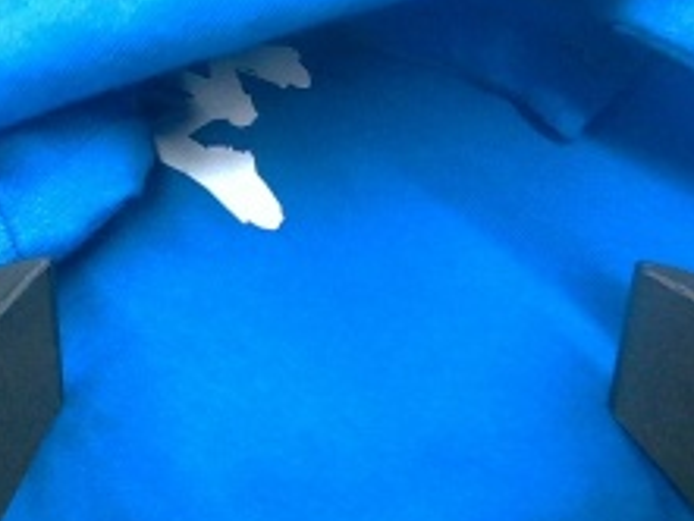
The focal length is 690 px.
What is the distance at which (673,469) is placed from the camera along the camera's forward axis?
8.1 cm

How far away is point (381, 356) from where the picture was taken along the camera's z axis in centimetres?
10.6

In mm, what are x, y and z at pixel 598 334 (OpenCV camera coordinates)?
(35, 10, 100)

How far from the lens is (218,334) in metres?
0.105

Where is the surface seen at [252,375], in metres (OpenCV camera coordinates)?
(-0.014, 0.017, 0.102)

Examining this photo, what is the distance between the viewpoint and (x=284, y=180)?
0.345 ft

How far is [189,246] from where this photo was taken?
10.7cm

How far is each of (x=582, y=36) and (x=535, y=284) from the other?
43 mm

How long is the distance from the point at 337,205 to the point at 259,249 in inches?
0.63

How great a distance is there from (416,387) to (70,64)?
2.63 inches

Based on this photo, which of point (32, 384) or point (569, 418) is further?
point (569, 418)

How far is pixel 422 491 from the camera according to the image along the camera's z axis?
9.7cm

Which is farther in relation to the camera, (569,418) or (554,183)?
(554,183)

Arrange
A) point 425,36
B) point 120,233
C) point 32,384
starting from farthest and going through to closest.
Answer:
point 425,36
point 120,233
point 32,384

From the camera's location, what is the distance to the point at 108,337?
0.297 ft

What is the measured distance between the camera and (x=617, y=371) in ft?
0.293

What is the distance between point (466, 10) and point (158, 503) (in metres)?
0.092

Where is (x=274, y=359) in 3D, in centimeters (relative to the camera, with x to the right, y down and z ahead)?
(-1.1, 1.5, 10.4)

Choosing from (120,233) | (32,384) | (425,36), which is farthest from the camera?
(425,36)

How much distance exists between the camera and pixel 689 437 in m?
0.079

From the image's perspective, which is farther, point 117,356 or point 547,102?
point 547,102

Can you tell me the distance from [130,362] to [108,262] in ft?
0.049

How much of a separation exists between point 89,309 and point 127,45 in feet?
0.118
